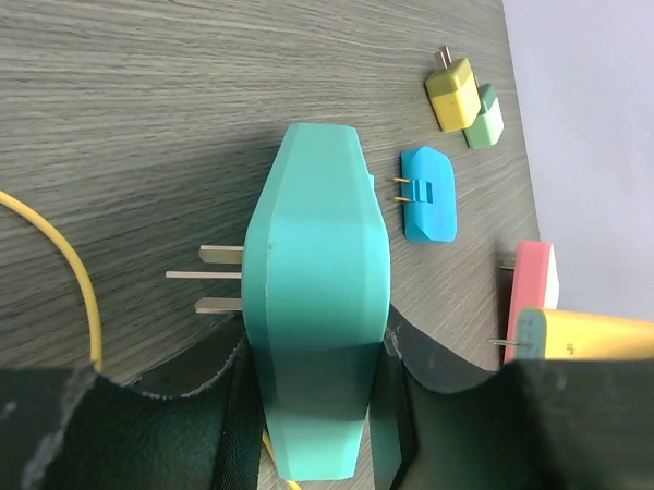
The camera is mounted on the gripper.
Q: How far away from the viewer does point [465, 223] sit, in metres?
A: 0.372 m
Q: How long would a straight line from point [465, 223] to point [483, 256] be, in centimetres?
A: 4.7 cm
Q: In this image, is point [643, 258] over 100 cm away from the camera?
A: nope
